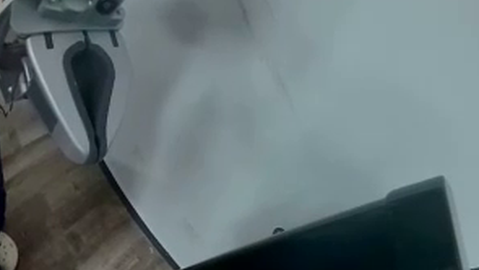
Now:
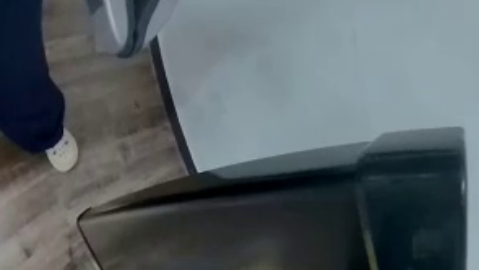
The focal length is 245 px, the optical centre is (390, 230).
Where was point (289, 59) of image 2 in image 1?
[189, 80]
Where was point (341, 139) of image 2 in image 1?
[278, 160]
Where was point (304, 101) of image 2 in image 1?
[220, 126]
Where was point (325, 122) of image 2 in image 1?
[251, 145]
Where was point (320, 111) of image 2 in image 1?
[241, 132]
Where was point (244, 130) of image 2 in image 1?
[177, 183]
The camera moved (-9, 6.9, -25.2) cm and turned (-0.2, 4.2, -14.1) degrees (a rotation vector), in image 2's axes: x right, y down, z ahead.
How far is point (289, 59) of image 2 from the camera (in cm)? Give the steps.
In image 1: (189, 80)
Lens distortion: too large to triangulate
Depth by eye ≈ 64.7 cm
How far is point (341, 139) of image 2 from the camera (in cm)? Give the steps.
In image 1: (278, 160)
Lens distortion: too large to triangulate
Depth by eye ≈ 75.1 cm
